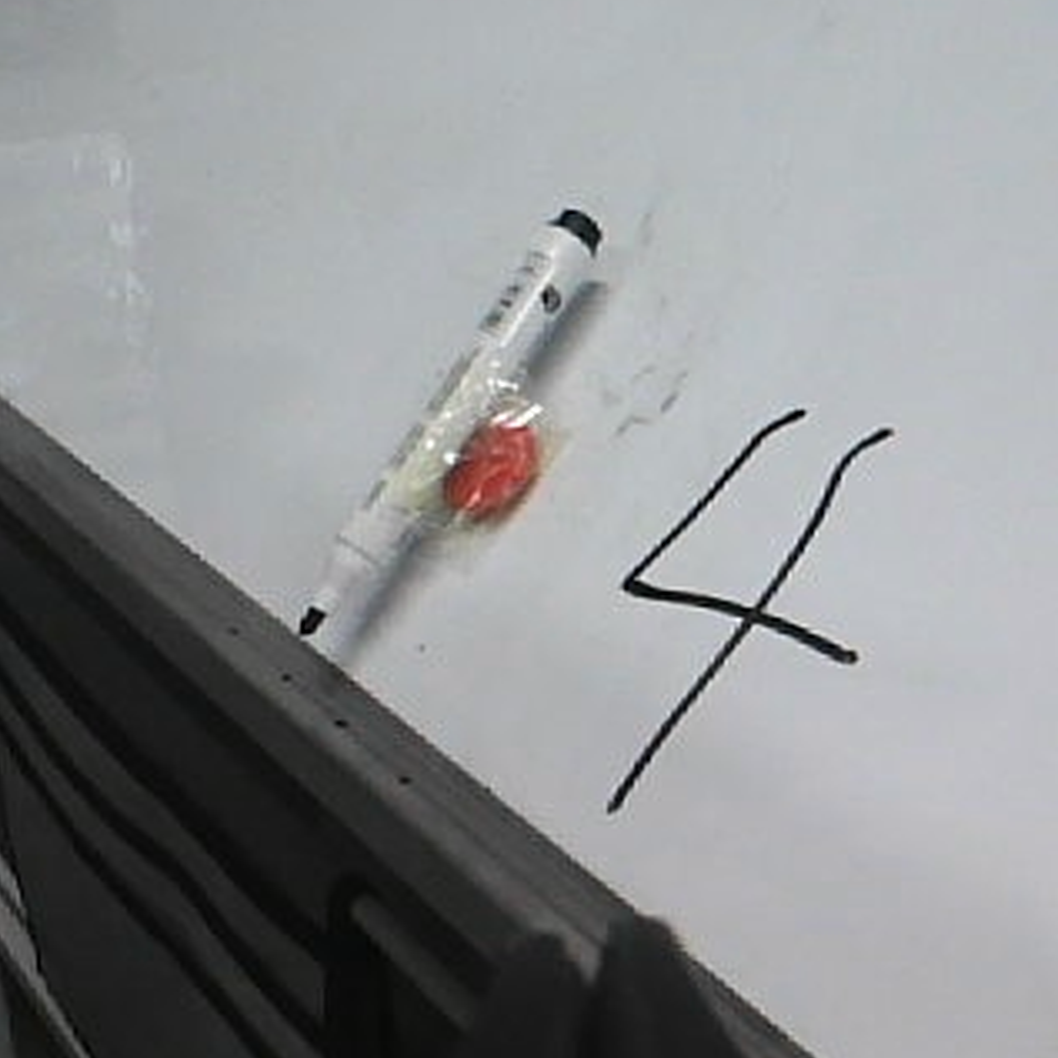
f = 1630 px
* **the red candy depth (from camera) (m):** 0.42
